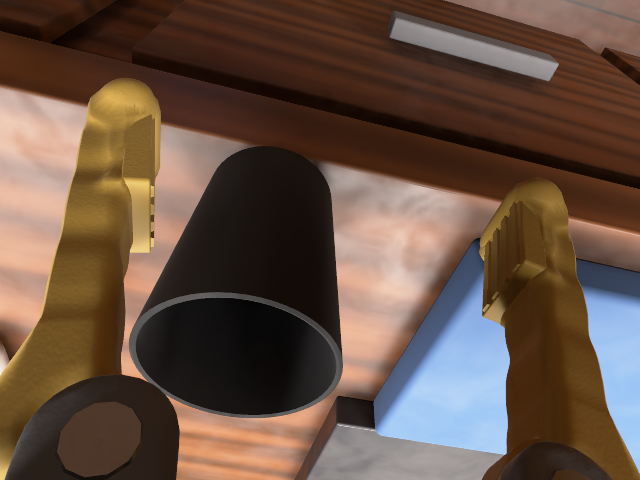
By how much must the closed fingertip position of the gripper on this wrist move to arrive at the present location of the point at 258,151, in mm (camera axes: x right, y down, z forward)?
(-30, -16, 50)

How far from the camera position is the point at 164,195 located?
0.209m

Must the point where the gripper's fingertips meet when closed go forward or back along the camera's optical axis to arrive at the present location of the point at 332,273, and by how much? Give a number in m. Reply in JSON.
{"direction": "forward", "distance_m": 0.020}

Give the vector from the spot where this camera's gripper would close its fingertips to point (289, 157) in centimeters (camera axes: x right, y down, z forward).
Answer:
(-1.7, -1.3, 5.0)

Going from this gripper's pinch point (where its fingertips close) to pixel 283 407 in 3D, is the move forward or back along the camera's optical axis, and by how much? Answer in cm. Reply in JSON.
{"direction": "forward", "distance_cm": 2.5}

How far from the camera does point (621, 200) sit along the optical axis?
23.7 cm

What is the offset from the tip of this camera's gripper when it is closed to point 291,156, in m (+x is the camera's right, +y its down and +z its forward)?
(-0.017, -0.014, 0.051)

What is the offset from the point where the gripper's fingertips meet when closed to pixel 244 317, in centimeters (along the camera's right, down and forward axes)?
(-3.7, 5.3, 5.5)

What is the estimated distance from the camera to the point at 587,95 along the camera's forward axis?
1.681 feet

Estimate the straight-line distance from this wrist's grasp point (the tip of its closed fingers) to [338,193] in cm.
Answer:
7.1

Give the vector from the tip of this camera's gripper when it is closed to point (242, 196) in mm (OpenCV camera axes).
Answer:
(-32, 5, 22)

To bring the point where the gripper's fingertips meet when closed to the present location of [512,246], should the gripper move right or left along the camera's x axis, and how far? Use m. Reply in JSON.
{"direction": "right", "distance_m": 0.044}

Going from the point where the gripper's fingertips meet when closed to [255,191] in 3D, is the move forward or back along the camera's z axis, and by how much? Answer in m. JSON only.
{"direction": "forward", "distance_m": 0.025}

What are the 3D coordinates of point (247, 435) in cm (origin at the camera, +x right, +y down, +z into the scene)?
(-5.9, 15.8, 36.2)

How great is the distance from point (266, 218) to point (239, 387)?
0.218ft

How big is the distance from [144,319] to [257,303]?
73 mm

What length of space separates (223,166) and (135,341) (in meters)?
0.082

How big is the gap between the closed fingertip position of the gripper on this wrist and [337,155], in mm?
68

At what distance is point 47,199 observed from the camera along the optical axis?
21.3cm

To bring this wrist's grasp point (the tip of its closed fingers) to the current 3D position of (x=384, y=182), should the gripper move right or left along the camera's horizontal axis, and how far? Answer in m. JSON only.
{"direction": "right", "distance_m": 0.024}
